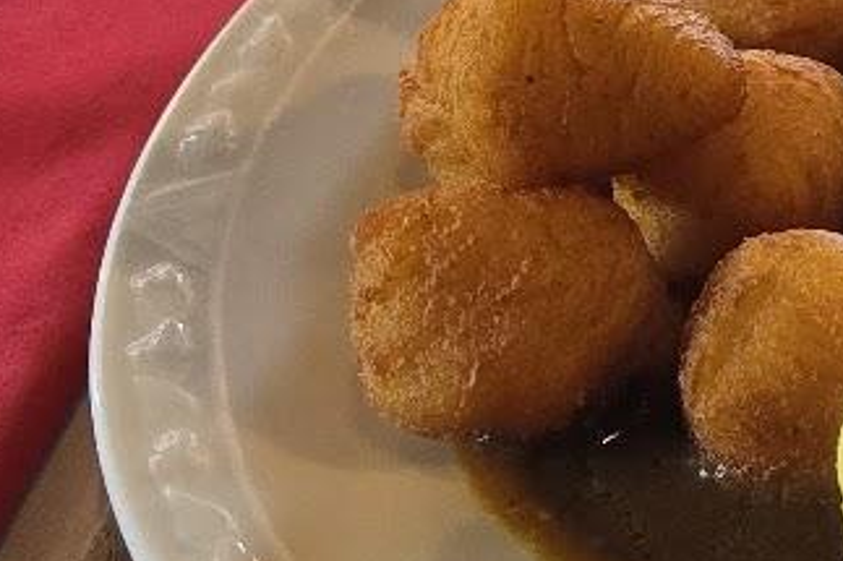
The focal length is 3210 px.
In this picture, how far from the camera is the fried potato croquette at pixel (x=562, y=66)? Answer in a sentence. The photo places the fried potato croquette at pixel (x=562, y=66) at a depth of 41.5 cm.
